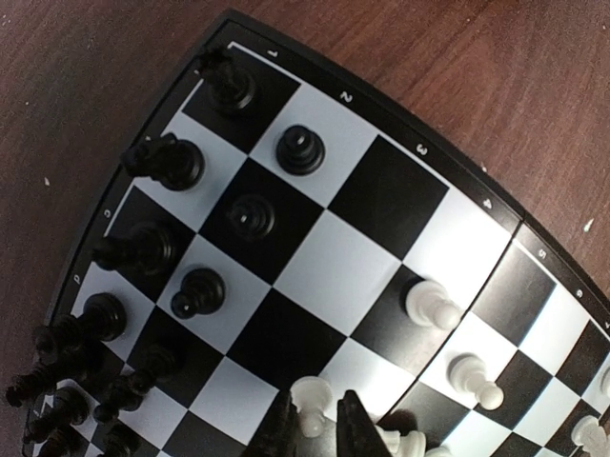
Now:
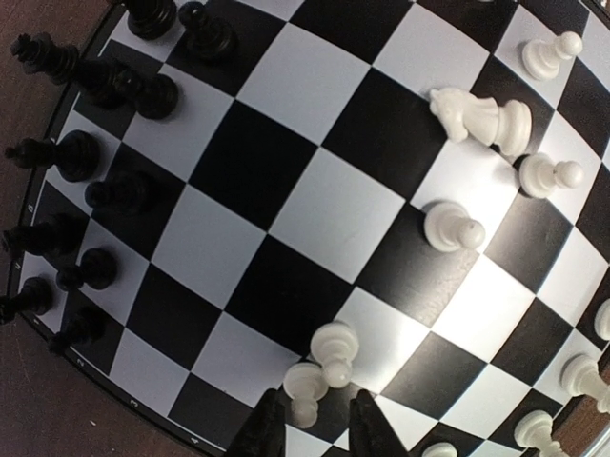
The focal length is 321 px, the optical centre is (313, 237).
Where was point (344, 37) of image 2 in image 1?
[275, 375]
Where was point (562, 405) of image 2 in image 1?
out of view
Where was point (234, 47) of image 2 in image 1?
[182, 368]
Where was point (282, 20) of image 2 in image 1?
[220, 352]
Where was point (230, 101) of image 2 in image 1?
[184, 410]
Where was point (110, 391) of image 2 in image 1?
out of view
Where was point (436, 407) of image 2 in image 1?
out of view
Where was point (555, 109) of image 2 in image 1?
[471, 409]
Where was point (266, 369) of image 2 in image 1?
out of view
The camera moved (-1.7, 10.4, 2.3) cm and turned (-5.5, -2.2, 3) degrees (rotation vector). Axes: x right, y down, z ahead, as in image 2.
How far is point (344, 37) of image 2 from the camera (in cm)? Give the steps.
In image 1: (275, 375)
Lens distortion: too large to triangulate
Estimated depth ≈ 9.0 cm
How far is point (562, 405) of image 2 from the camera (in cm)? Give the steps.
In image 1: out of view, so can't triangulate
Estimated depth ≈ 10.8 cm
